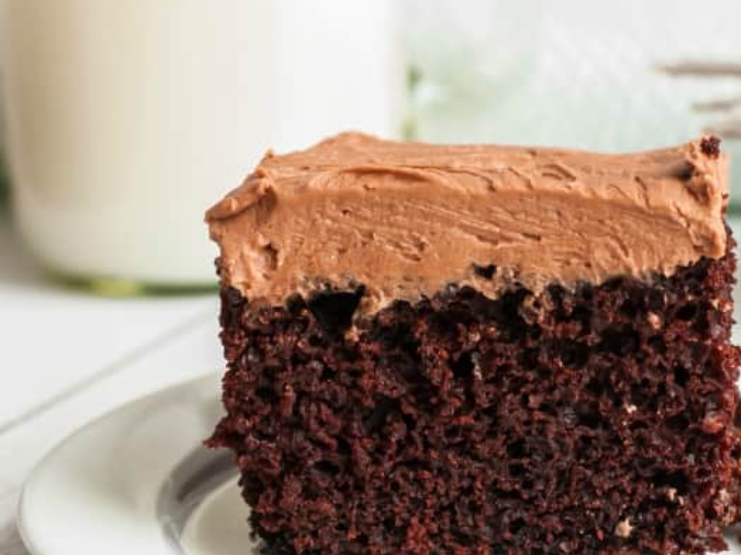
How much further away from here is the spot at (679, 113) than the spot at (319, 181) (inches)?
8.2 inches
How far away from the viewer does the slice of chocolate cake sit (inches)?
17.1 inches
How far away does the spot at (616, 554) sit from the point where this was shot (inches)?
17.3 inches
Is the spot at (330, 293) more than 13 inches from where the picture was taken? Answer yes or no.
Yes
